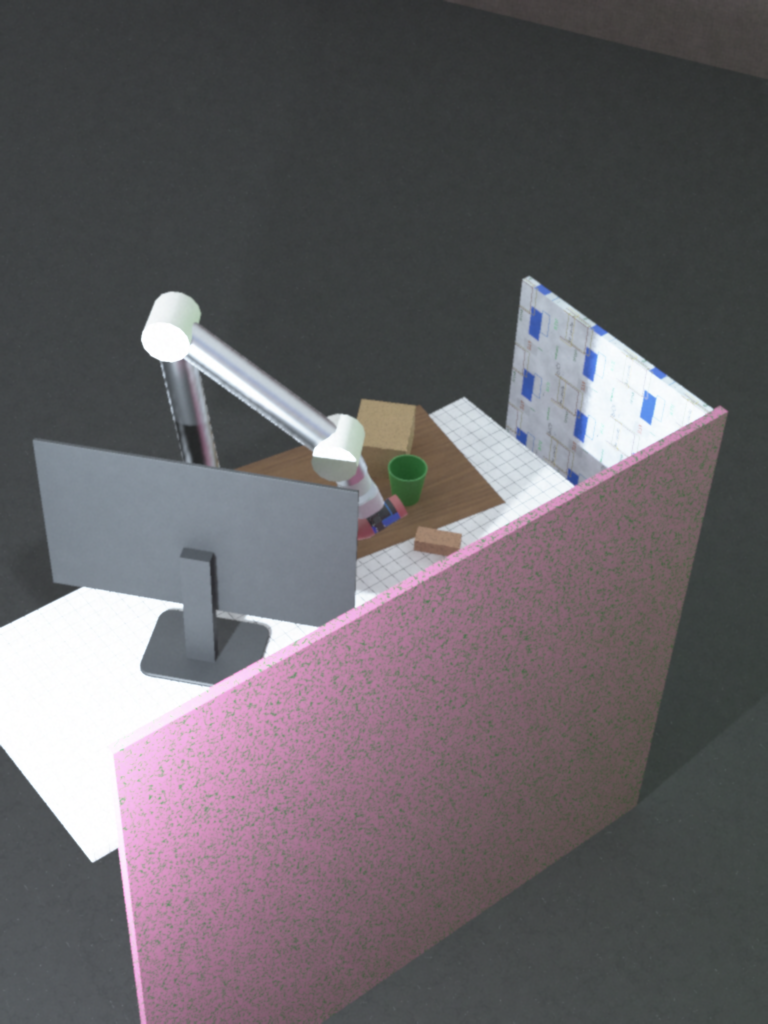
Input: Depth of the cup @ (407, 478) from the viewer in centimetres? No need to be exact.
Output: 352 centimetres
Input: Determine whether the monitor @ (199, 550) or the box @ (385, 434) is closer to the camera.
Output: the monitor
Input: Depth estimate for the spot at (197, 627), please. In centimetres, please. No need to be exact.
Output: 310 centimetres
